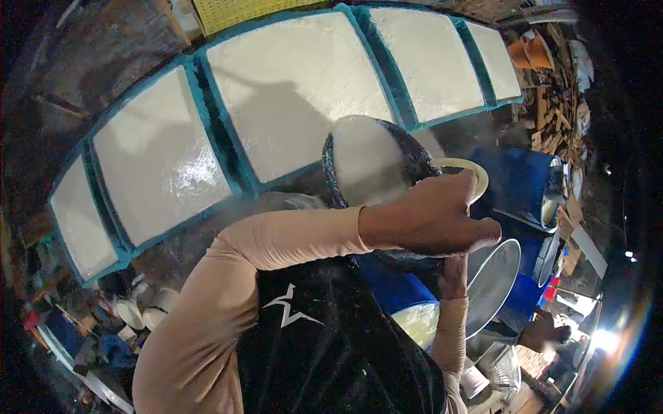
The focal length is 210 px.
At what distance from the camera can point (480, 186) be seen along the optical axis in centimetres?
21.6

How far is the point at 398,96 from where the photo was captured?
59.0 cm

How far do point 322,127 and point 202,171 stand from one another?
0.375 meters

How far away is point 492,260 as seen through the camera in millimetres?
1189

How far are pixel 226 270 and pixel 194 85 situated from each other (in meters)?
0.560

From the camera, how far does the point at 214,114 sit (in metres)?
0.499

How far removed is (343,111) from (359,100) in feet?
0.214

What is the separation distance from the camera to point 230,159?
54.5cm

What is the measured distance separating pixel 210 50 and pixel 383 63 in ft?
1.809

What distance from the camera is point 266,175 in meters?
0.581

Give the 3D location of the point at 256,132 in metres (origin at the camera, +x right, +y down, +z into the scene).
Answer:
(-0.169, -0.204, 0.541)

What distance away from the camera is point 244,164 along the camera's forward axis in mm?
559

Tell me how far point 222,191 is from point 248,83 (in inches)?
12.74

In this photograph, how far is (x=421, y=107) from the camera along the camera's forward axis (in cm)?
61.1

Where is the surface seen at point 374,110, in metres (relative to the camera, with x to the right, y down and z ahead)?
(0.176, -0.300, 0.594)

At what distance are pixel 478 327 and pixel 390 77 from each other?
2144 millimetres

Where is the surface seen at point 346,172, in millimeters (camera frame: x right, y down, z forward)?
(67, -82, 494)

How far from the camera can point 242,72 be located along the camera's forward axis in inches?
19.19
